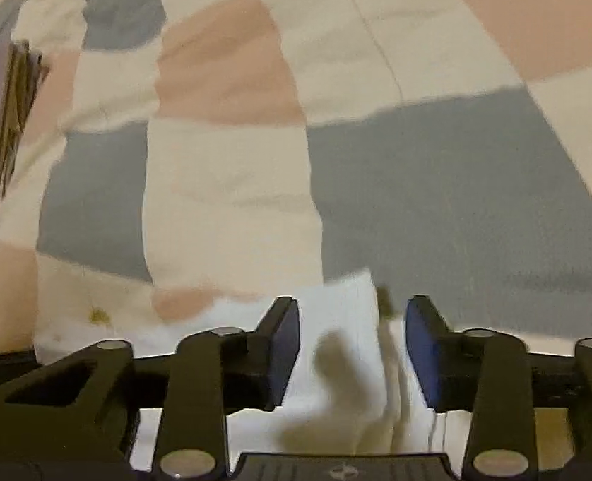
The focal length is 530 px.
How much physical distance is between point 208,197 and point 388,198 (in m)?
0.120

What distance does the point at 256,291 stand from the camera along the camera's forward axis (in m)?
0.248

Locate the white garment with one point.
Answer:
(344, 361)

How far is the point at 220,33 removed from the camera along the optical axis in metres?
0.375

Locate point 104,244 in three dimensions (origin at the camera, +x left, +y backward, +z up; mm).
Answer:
(128, -336, -5)

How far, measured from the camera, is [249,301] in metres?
0.245

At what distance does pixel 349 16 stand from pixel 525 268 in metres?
0.203

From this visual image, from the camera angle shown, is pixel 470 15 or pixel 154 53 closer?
pixel 470 15

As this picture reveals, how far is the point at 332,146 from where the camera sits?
275mm

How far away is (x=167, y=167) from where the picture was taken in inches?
13.37

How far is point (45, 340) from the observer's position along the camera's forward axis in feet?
1.099

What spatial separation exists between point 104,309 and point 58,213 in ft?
0.371

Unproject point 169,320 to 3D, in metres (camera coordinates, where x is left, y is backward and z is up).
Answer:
(0.068, -0.275, -0.043)

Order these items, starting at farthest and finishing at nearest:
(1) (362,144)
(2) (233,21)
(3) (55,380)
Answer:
(2) (233,21)
(1) (362,144)
(3) (55,380)

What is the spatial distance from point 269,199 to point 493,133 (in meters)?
0.124

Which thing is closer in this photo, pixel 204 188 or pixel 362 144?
pixel 362 144

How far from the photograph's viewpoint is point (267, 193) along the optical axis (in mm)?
286

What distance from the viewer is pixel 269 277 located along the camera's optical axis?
0.815 ft
